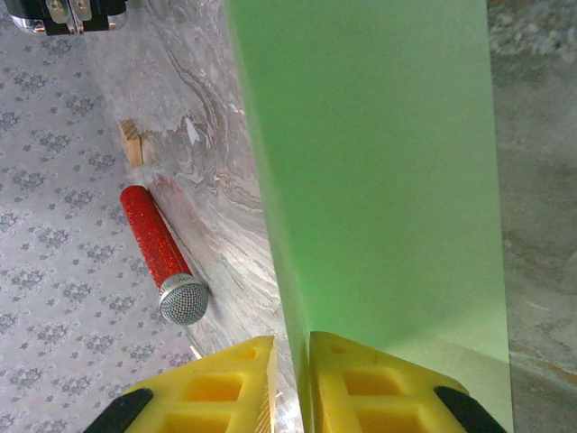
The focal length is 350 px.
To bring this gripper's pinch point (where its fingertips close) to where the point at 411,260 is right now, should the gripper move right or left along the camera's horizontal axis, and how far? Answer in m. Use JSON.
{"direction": "right", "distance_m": 0.032}

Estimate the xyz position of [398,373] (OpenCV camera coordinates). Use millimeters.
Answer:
(21, 31, 69)

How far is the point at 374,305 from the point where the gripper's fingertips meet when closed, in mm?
36

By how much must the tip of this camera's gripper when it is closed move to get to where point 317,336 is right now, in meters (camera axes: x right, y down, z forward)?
(0.006, -0.006, -0.007)

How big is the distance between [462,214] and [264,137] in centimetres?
8.5

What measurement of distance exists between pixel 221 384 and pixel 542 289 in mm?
68

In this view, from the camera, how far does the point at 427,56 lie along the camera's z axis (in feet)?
0.238

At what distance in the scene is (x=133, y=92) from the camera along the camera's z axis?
34.7 cm

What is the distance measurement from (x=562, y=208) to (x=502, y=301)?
0.086 feet

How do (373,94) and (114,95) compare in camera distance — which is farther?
(114,95)

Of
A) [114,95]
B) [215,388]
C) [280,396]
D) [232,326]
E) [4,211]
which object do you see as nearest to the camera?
[215,388]

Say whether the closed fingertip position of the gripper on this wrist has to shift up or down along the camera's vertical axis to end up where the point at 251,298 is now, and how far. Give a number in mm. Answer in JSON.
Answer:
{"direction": "down", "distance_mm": 22}

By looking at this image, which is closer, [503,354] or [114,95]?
[503,354]

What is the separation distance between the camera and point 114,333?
0.715 metres

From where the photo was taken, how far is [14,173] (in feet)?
2.077

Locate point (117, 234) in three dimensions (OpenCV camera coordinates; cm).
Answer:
(-35.0, 3.7, 71.4)

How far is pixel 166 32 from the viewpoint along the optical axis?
0.672 feet

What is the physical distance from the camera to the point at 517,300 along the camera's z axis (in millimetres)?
76

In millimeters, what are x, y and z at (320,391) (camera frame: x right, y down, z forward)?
(6, 33, 66)

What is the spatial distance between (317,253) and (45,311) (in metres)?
0.722

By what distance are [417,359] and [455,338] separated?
2.0 centimetres

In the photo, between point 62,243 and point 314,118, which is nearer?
point 314,118

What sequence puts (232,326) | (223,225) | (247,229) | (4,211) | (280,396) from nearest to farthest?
(247,229) → (223,225) → (280,396) → (232,326) → (4,211)

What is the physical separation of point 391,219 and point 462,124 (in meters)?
0.033

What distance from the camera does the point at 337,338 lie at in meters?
0.085

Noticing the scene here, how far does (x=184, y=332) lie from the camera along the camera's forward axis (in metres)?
0.785

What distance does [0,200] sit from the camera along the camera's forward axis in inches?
24.56
